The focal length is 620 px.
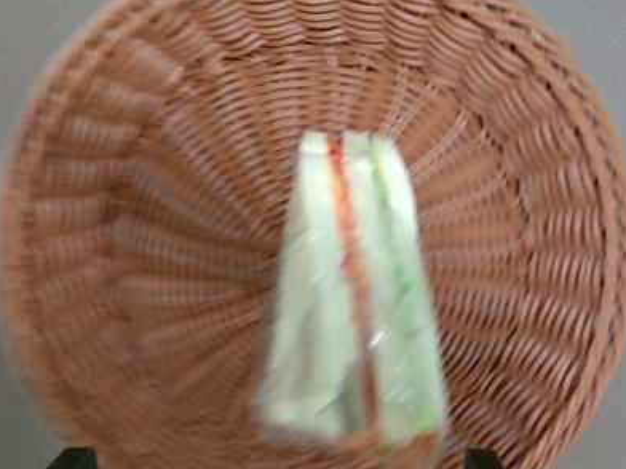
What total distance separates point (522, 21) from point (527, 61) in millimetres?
17

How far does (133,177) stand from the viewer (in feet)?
1.051

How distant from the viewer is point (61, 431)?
0.298 metres

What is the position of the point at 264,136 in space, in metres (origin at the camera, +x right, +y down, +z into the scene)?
(-0.024, -0.049, 0.316)

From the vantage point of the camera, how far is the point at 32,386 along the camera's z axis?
296 millimetres

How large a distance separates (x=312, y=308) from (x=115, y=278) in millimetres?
133

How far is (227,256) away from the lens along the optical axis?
12.77 inches

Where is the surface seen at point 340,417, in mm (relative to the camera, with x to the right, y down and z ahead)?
(10, 63, 211)

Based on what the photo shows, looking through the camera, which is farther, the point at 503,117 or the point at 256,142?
the point at 256,142

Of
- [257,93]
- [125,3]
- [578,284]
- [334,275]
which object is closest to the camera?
[334,275]

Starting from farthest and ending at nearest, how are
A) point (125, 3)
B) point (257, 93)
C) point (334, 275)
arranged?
point (257, 93)
point (125, 3)
point (334, 275)

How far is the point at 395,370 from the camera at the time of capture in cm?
22.2

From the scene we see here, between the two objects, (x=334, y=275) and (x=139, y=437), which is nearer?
(x=334, y=275)

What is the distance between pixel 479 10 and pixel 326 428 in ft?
0.593

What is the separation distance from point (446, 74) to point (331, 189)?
83mm

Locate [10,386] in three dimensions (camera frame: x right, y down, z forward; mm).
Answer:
(-175, 89, 359)

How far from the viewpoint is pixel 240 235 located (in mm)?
323

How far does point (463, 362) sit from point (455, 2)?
0.179m

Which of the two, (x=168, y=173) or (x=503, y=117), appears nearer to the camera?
(x=503, y=117)

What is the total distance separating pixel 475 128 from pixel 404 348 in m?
0.131

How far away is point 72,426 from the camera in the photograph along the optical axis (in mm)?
301

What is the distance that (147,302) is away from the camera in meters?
0.330

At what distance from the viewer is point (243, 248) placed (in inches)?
12.74
